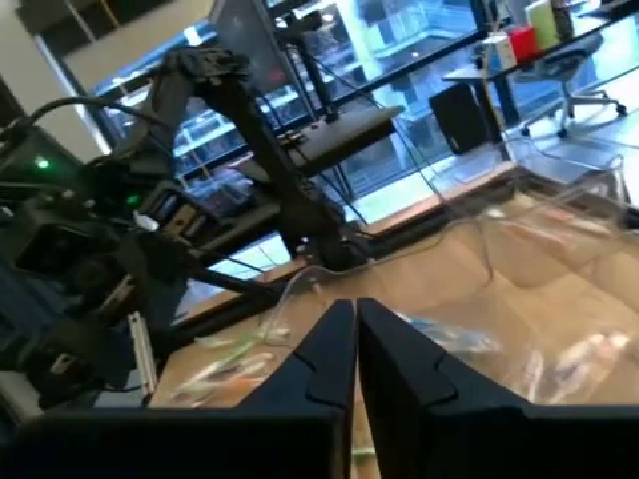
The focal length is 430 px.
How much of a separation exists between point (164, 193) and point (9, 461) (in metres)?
0.32

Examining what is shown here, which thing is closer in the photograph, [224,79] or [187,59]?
[187,59]

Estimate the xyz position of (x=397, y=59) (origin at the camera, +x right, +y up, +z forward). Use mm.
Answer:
(665, 1542, 3677)

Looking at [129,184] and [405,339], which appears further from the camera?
[129,184]

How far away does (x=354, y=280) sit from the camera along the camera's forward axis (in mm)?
737

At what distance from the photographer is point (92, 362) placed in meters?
0.29

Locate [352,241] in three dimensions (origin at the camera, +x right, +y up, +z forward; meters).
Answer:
(0.058, -0.004, 0.770)

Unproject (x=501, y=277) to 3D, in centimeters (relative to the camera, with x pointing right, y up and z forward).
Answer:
(23.9, -5.0, 56.6)

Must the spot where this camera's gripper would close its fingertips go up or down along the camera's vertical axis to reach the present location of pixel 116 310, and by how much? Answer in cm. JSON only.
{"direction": "down", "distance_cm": 3.6}

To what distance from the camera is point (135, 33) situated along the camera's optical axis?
3.56m

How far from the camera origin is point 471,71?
2.49 meters

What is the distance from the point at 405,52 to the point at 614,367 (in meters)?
3.73

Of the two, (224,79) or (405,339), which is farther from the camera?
(224,79)

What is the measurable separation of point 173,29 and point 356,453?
12.946 ft

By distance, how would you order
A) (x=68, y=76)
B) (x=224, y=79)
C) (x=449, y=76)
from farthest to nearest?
1. (x=68, y=76)
2. (x=449, y=76)
3. (x=224, y=79)

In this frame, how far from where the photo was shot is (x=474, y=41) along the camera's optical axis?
11.767ft

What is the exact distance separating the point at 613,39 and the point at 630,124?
0.99 metres

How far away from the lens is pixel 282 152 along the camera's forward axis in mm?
689

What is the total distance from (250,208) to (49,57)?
10.765 feet

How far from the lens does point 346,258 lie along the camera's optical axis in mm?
760

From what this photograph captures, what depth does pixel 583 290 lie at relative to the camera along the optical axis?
478mm

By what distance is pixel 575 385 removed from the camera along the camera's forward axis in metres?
0.37

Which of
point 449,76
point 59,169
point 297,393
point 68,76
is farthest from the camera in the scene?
point 68,76

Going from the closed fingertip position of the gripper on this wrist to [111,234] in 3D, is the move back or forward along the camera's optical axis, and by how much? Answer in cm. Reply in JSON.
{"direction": "forward", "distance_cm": 21.9}

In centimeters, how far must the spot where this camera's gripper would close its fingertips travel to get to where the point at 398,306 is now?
51.6

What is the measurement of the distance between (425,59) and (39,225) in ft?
12.52

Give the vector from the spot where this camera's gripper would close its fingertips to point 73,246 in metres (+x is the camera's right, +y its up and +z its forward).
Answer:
(-0.192, 0.013, 0.206)
